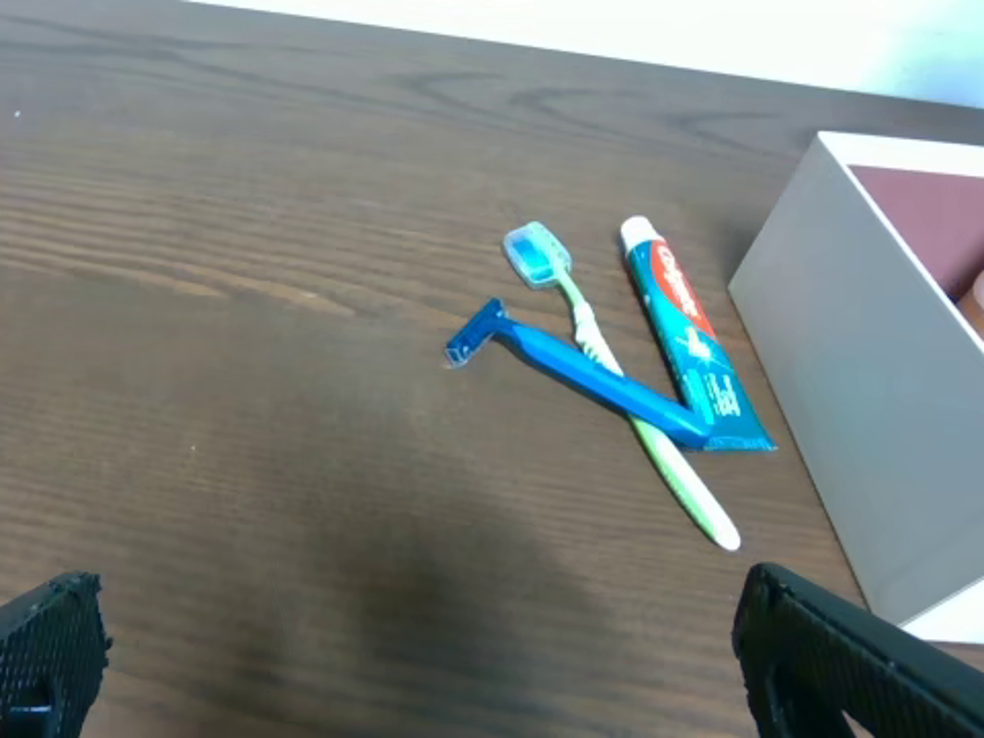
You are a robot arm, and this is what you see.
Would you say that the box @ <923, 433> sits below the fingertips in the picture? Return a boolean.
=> false
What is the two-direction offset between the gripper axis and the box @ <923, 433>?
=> right 173mm and down 44mm
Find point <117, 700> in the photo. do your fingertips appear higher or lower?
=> higher
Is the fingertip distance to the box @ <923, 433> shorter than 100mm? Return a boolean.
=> false
